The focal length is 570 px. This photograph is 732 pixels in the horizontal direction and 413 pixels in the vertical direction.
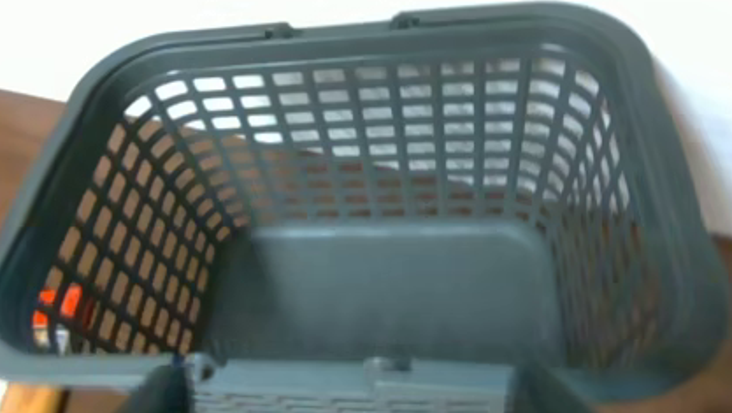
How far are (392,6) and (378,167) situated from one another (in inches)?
6.30

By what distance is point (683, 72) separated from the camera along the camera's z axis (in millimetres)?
475

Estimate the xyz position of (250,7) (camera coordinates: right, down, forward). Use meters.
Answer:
(-0.122, -0.210, 0.598)

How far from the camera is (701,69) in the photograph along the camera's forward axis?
468 millimetres

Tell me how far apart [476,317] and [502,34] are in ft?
0.874

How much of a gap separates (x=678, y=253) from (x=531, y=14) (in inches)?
8.70

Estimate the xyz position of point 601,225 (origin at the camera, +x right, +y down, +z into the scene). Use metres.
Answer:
(0.181, 0.015, 0.441)

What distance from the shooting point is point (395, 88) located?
1.633 feet

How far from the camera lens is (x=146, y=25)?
2.233 feet

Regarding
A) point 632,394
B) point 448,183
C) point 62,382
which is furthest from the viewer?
point 448,183

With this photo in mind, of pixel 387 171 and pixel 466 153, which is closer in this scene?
pixel 466 153

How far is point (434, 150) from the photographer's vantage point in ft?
1.831

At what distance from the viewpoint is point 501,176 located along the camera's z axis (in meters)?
0.579

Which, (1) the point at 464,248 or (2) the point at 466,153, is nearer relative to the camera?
(2) the point at 466,153

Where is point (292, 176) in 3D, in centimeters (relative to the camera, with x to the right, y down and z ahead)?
(-7.7, -3.1, 59.8)

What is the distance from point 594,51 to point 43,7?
681mm

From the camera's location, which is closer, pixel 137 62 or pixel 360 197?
pixel 137 62

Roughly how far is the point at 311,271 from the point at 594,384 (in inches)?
15.05

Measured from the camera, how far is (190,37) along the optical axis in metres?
0.484

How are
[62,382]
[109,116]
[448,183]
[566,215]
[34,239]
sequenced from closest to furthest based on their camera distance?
1. [62,382]
2. [34,239]
3. [109,116]
4. [566,215]
5. [448,183]

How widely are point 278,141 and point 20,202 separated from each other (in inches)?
9.61

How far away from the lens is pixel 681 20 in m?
0.441

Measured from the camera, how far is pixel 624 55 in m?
0.410
